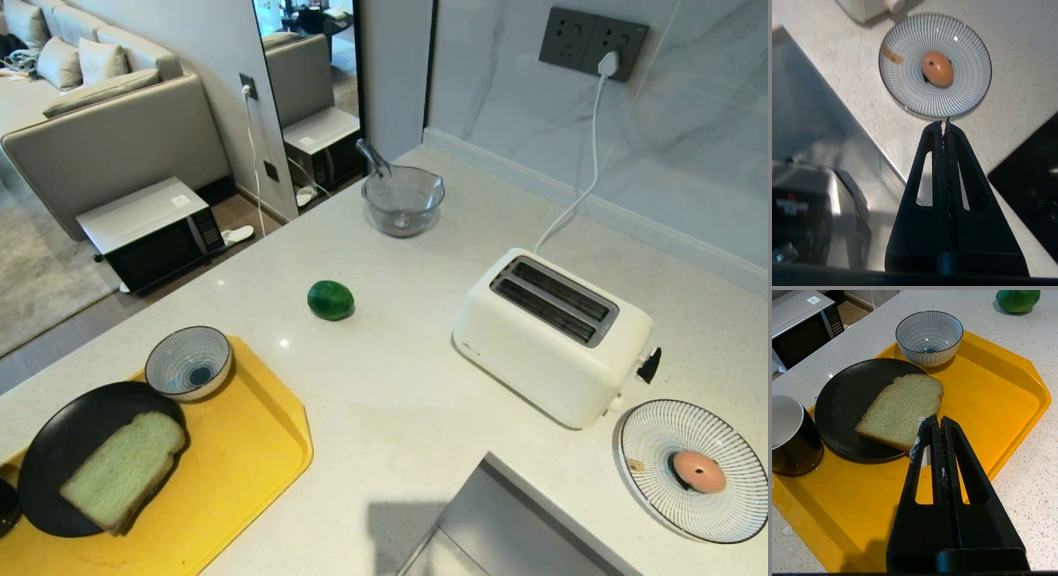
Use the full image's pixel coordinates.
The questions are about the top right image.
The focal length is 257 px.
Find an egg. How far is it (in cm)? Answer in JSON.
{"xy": [937, 67], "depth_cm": 38.4}
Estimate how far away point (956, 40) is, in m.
0.44
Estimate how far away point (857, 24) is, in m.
0.43
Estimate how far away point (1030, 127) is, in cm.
43.5
